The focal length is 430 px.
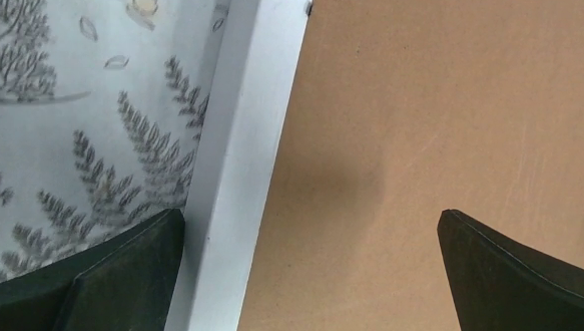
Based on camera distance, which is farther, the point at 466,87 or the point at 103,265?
the point at 466,87

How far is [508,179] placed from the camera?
231 mm

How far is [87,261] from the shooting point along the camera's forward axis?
3.84 inches

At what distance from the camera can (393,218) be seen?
19.7 centimetres

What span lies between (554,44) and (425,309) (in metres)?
0.165

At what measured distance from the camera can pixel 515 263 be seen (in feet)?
0.298

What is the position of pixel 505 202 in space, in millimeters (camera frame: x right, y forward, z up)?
(119, 232, -20)

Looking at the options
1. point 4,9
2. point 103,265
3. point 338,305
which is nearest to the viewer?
point 103,265

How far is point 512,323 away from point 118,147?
0.124 metres

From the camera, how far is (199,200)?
5.74 inches

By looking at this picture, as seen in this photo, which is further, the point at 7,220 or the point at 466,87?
the point at 466,87

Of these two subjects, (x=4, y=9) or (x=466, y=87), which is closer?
(x=4, y=9)

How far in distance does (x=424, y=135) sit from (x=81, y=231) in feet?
0.472

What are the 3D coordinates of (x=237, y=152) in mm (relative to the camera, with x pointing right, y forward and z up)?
(-17, 136, 4)

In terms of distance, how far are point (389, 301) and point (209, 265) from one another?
10.4 centimetres

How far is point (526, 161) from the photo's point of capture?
236mm

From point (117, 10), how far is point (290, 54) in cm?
5.5

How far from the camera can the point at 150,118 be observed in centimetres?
14.7

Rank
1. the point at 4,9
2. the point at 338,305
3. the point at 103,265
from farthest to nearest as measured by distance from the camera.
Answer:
the point at 338,305 → the point at 4,9 → the point at 103,265

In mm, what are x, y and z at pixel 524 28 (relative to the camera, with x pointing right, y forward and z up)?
(124, 219, 73)

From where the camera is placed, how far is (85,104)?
0.137 meters

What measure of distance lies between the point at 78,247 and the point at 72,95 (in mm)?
48

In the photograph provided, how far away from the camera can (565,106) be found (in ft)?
0.807
